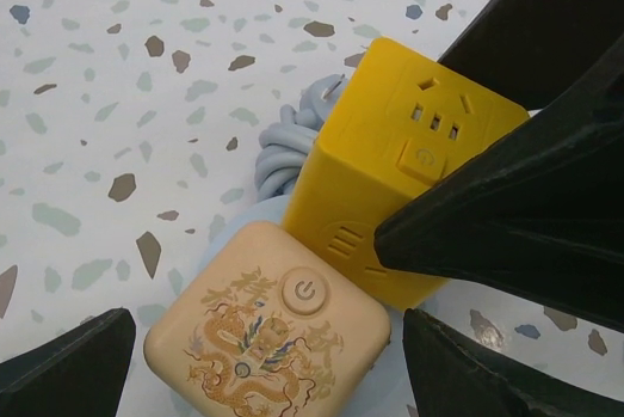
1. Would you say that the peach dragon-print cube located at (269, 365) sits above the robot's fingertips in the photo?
no
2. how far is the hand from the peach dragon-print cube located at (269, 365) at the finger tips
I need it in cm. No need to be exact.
2 cm
